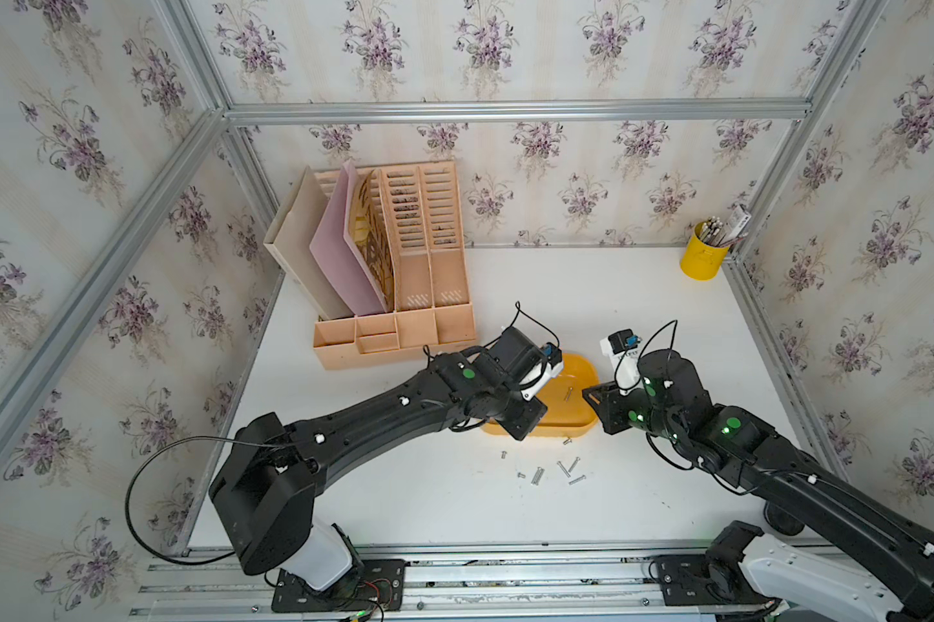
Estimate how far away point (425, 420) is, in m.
0.526
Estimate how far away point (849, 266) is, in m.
0.917
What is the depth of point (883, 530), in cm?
44.5
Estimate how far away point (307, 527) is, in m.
0.448
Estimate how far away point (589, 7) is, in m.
0.856
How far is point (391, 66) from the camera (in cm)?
92.5
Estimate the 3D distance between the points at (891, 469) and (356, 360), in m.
0.992
